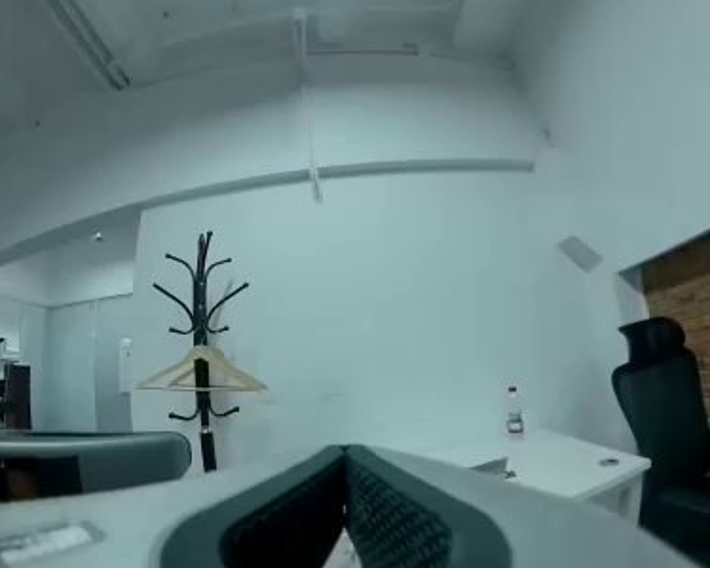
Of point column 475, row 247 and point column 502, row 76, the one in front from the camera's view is point column 475, row 247.
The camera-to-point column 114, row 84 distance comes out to 1.65 meters.
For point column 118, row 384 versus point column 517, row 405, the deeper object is point column 118, row 384.
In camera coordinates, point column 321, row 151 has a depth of 1.49 meters.
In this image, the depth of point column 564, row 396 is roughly 1.17 meters.
